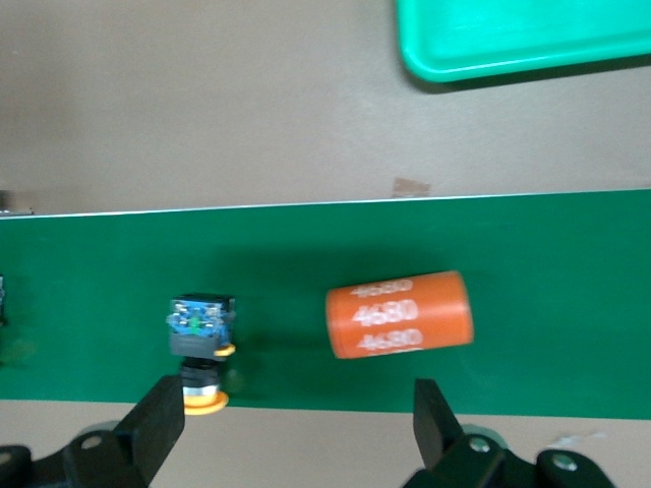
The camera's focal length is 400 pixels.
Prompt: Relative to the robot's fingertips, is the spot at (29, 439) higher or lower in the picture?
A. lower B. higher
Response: A

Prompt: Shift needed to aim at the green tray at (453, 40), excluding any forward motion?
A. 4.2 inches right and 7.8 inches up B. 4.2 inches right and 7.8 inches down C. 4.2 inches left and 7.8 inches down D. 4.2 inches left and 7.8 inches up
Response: A

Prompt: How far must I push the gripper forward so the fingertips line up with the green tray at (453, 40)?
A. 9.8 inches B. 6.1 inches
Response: B

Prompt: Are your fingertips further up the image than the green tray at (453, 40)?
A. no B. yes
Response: A

